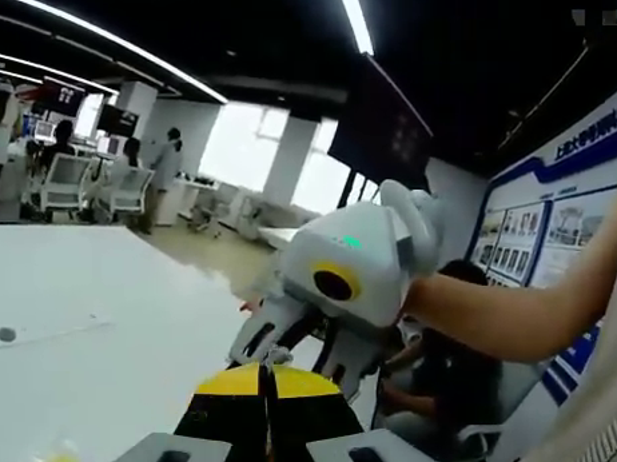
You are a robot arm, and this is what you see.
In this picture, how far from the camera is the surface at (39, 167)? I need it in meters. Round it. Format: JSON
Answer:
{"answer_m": 1.69}
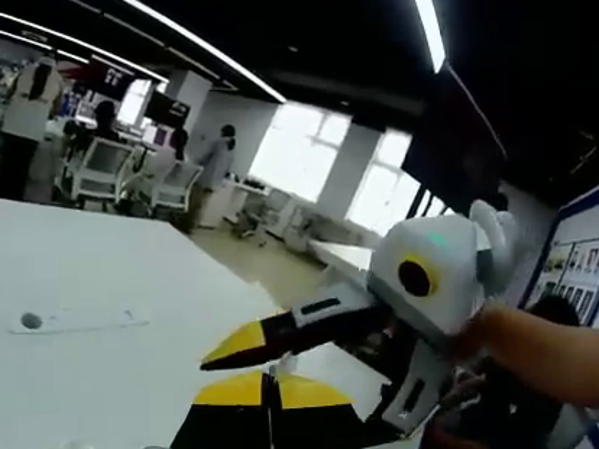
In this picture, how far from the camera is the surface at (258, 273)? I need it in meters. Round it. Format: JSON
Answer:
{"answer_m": 3.57}
